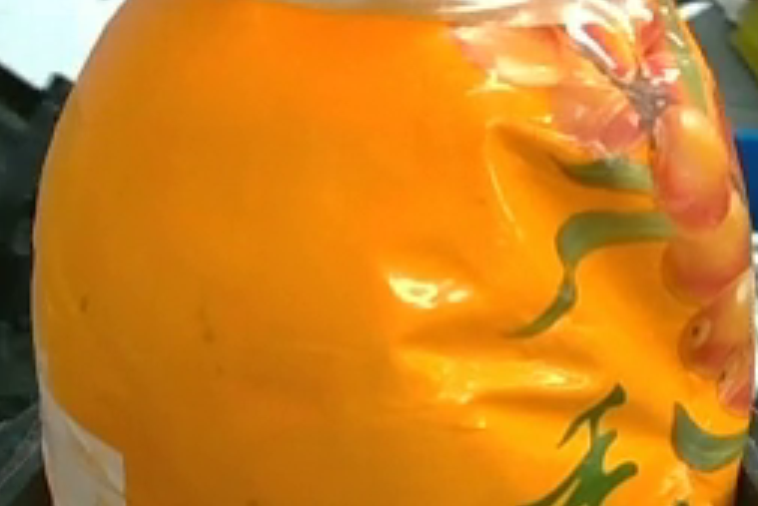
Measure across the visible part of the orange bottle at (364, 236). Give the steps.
True size ≈ 5.8 cm
Edges: (34, 236), (750, 236)
Apparent size = 750 − 34 = 716 px
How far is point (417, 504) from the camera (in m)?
0.08
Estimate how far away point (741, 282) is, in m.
0.10
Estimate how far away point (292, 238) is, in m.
0.08
